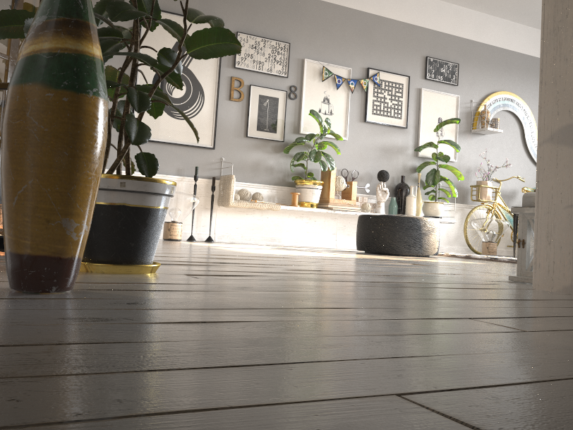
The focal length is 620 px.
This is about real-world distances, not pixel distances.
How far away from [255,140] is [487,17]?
11.9 feet

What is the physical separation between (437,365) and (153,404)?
404 mm

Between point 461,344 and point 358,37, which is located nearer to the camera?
point 461,344

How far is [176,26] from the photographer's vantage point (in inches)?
84.2

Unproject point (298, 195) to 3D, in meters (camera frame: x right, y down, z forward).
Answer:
(0.12, -0.20, 6.21)

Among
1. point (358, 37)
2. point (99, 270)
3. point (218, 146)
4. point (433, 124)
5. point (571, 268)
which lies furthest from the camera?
point (433, 124)

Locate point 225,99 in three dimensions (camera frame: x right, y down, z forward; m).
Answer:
(-0.60, -1.13, 6.07)

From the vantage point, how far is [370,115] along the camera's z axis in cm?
683

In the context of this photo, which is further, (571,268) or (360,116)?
(360,116)

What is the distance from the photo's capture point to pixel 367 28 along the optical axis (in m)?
6.83

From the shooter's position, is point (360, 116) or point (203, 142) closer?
point (203, 142)

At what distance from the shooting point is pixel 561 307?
171 cm

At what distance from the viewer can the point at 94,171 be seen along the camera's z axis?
1339 mm

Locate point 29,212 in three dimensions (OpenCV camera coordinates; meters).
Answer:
(-0.52, 0.00, 1.27)

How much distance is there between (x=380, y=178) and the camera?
6.70 meters

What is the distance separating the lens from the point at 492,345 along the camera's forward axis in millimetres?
1012

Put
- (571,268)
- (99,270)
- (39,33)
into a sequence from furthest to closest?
1. (571,268)
2. (99,270)
3. (39,33)

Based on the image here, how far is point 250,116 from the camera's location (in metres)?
6.17

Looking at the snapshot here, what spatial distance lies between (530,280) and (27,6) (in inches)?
92.1

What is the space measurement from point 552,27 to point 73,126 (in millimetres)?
1858

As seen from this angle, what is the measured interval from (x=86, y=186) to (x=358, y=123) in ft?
18.6

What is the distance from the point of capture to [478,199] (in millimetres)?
7367

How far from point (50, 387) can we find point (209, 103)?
552 centimetres
